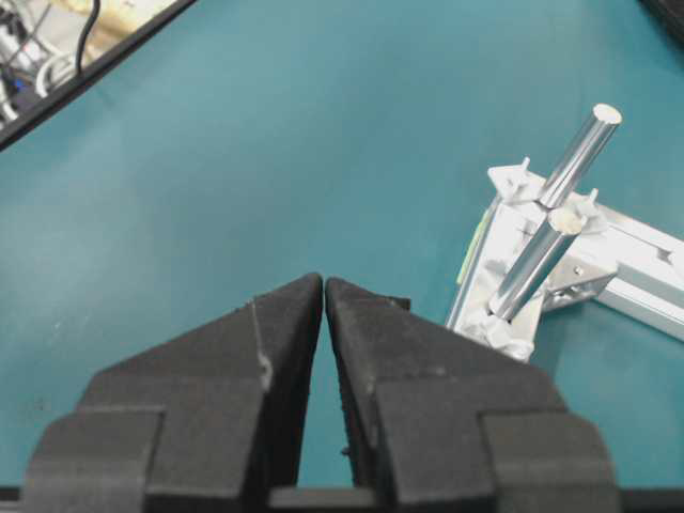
1. Is the separation between point column 310, row 476 and the camera under 60 cm?
yes
2. For this image, determine the depth of point column 473, row 255.
approximately 30.0 cm
3. Need to know if point column 369, row 281 is further from the camera than point column 299, row 40.
no
4. How far off is point column 231, row 143 from whoever took this picture?
approximately 33.2 cm
5. What's the z-distance of point column 124, row 73 from the camera?
approximately 34.7 cm
6. What's the distance from my viewpoint to point column 189, row 138?
approximately 32.8 cm
7. distance from point column 124, row 73 to point column 231, row 143?
approximately 6.9 cm
